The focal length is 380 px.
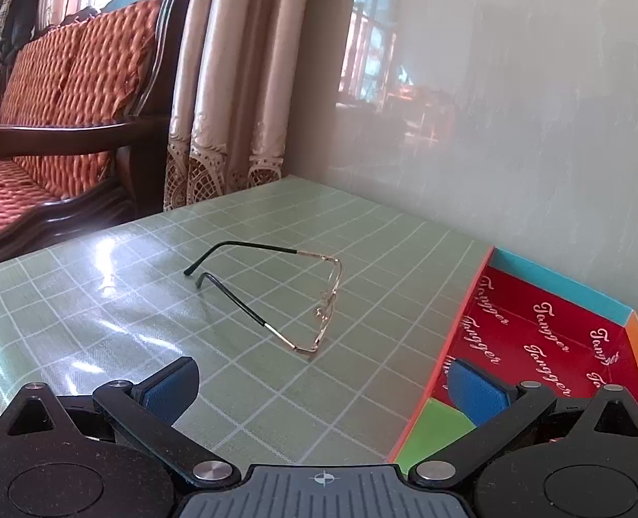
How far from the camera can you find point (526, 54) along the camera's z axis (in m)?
0.422

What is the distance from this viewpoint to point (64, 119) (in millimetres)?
795

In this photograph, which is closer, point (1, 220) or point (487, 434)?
point (487, 434)

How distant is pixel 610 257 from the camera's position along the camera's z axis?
43.1cm

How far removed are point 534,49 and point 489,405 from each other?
525 mm

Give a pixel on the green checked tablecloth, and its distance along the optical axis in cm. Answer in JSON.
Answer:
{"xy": [121, 299], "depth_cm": 25.5}

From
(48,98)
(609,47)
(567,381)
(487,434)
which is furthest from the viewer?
(48,98)

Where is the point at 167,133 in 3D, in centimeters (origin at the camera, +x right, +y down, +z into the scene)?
(-28.7, -23.9, 65.4)

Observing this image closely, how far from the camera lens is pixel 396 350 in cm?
26.3

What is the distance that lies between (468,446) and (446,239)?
0.445 m

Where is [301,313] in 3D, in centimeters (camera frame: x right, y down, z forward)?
(-1.3, 4.1, 28.5)

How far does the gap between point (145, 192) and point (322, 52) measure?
42.1cm

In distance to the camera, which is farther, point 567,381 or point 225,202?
point 225,202

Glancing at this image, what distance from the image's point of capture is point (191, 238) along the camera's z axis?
14.13 inches

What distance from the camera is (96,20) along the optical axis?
758mm

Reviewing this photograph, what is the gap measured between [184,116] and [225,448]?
0.551 meters

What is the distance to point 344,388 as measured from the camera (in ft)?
0.727

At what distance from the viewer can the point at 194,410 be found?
18.6 cm
